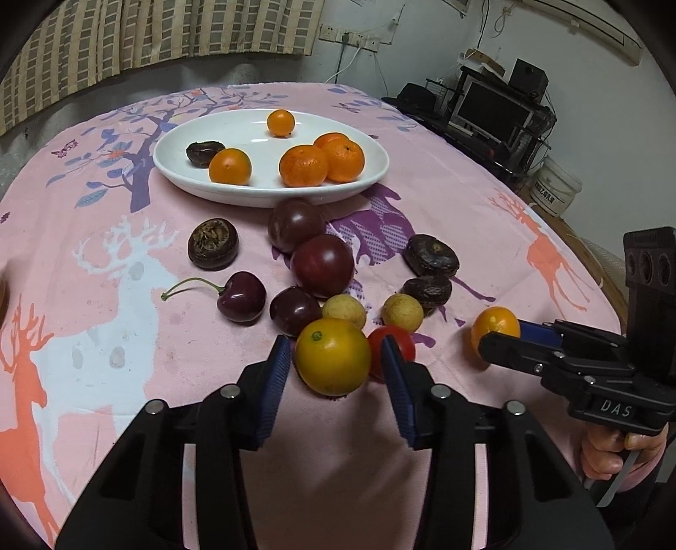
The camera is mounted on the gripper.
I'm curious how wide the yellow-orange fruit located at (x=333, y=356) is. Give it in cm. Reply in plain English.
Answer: The yellow-orange fruit located at (x=333, y=356) is approximately 3.6 cm in width.
